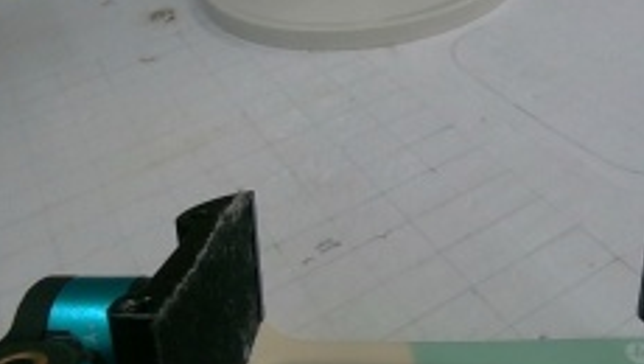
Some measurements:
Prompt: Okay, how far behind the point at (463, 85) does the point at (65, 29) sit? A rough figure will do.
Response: 116 mm

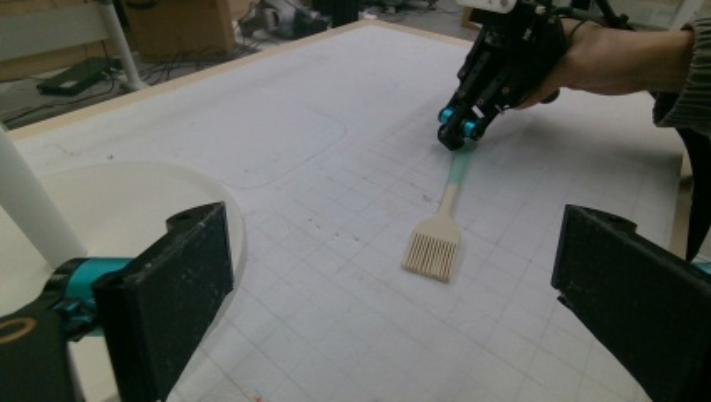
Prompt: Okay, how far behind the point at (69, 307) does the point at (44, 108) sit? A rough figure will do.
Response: 1626 mm

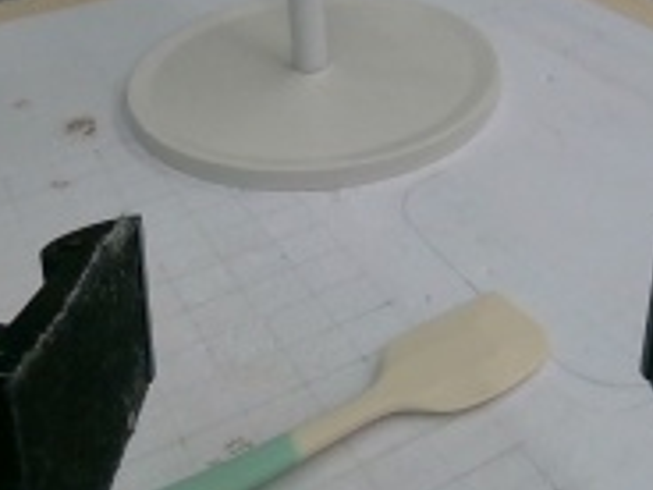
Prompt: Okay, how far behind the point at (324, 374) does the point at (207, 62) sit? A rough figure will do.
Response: 172 mm

